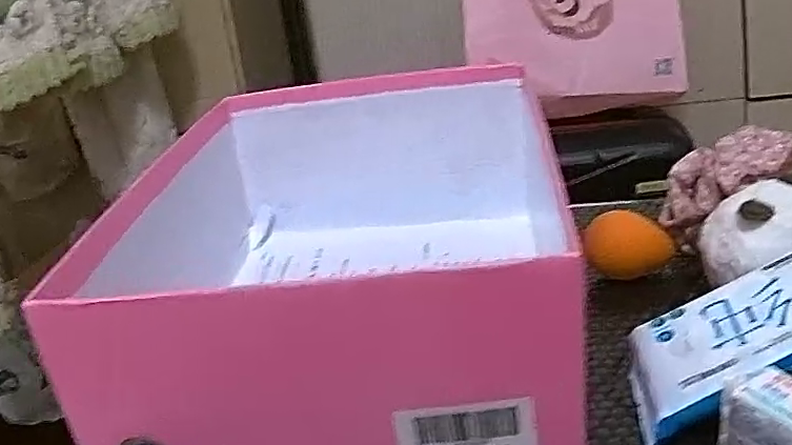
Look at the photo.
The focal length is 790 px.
> Does nudging the orange sponge located at [628, 245] on its right side, as the camera sees it, move it farther or closer, relative to the blue-white tissue pack located at [765, 342]?
Farther
> Which one, the white plush dog located at [780, 226] or the orange sponge located at [628, 245], is not the rightmost of the two?
The orange sponge
> If you stood in front of the camera facing into its lens, which hand would be on the side of the white plush dog located at [780, 226]: right or left?
Left
> Which has less clearance from the photo's bottom edge, the white plush dog located at [780, 226] or the blue-white tissue pack located at [765, 342]?
The blue-white tissue pack
> Cropping slivers off the image's lower edge, which object is lost sooner, the white plush dog located at [780, 226] or the blue-white tissue pack located at [765, 342]?
The blue-white tissue pack
